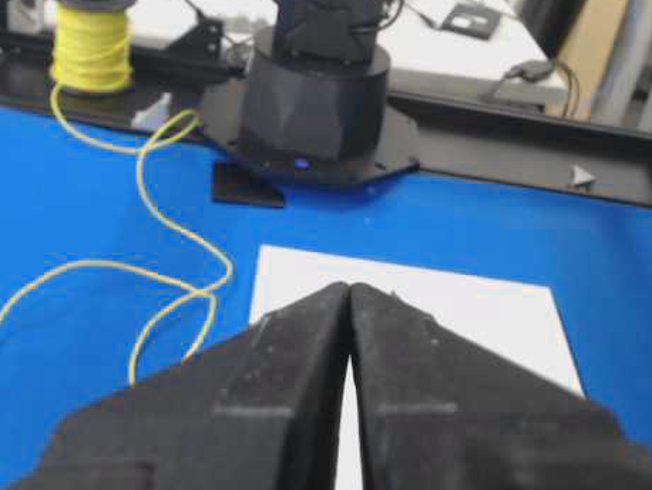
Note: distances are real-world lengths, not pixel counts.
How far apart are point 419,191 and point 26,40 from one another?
39.1cm

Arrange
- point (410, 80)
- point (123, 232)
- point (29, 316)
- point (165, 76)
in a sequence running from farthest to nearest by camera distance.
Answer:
point (410, 80), point (165, 76), point (123, 232), point (29, 316)

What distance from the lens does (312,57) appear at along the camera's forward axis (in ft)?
2.087

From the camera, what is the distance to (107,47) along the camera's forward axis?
2.481ft

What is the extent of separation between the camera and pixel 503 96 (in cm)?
102.2

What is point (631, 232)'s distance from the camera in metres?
0.694

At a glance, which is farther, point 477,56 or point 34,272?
point 477,56

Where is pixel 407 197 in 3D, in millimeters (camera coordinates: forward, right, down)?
(697, 62, -36)

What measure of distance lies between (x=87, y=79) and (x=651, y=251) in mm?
464

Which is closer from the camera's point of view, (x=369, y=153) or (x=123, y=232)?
(x=123, y=232)

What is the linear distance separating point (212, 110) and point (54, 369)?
11.41 inches

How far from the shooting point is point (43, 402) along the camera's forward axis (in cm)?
45.0

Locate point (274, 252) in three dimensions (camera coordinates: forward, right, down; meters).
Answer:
(0.599, -0.033, 0.005)

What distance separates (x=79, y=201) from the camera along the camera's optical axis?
61.6 cm

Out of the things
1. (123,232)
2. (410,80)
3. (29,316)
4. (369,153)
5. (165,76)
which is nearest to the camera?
(29,316)

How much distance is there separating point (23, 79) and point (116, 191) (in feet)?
0.741

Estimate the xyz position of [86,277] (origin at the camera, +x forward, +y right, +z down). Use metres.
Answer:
(0.542, -0.139, 0.019)

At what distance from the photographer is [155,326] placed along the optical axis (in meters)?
0.512

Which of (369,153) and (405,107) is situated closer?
(369,153)

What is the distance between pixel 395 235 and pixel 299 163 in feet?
0.282

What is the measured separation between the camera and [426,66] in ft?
3.329

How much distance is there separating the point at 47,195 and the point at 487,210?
12.40 inches

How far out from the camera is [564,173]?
780 mm
